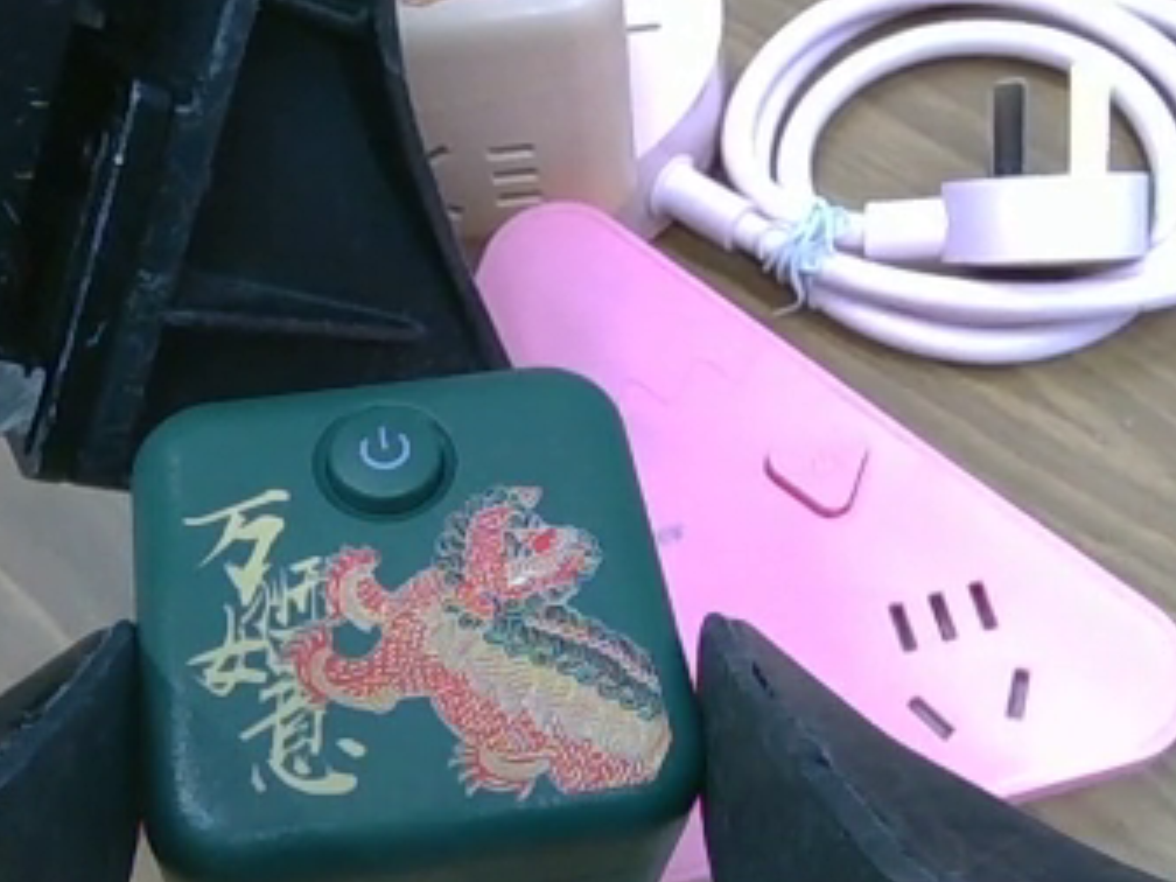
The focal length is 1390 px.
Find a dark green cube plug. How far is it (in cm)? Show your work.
Location: (421, 719)
Opposite edges: (144, 716), (683, 653)
Size in the image = sqrt((683 - 144)^2 + (716 - 653)^2) = 543 px
Physical size ≈ 5.3 cm
Depth = focal length * physical size / size in the image = 1390 * 5.3 / 543 = 13.6 cm
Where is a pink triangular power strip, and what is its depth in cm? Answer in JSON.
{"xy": [810, 523], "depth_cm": 21.3}
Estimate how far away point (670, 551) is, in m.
0.217
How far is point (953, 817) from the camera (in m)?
0.092
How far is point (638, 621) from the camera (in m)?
0.139
